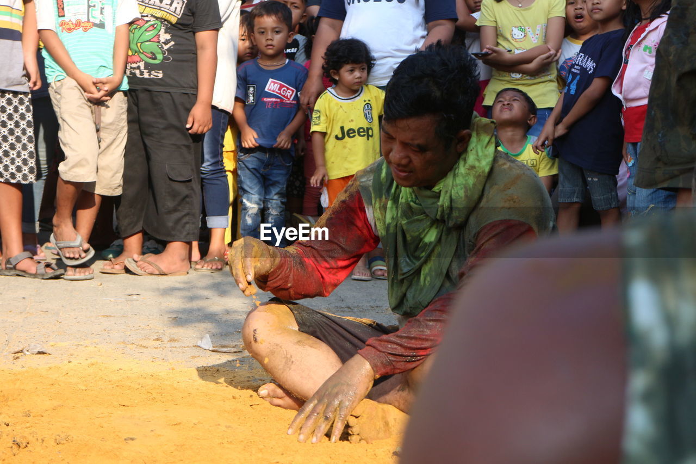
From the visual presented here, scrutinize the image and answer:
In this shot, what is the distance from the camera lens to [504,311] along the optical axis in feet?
3.73

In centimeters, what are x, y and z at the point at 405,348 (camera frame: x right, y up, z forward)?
(20, -41, 533)

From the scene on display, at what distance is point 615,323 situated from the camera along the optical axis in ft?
3.40

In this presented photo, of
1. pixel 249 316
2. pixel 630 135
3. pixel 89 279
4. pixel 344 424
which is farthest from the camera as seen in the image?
pixel 89 279

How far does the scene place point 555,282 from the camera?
3.66 ft

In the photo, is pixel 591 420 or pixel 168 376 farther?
pixel 168 376

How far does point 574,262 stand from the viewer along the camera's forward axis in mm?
1153

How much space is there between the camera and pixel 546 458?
39.5 inches

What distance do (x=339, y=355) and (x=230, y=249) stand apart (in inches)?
24.8

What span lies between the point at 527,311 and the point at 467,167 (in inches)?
182

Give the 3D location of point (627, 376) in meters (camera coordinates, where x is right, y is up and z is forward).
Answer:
(0.18, -0.10, 1.00)

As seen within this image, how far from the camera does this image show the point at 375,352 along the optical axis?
5316 millimetres

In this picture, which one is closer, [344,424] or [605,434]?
[605,434]

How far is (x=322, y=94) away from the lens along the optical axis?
1132 cm

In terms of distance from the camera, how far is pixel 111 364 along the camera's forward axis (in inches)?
281

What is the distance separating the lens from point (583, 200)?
1004 cm

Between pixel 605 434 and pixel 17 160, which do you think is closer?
pixel 605 434

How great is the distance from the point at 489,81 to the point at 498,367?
34.2ft

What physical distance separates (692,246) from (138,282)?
955 centimetres

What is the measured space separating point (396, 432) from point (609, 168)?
14.7ft

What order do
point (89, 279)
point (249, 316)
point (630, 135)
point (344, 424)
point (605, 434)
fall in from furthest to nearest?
point (89, 279) > point (630, 135) > point (249, 316) > point (344, 424) > point (605, 434)

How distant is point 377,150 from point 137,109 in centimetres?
181

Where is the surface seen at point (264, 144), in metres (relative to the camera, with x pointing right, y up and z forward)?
(-0.64, 0.67, 11.77)
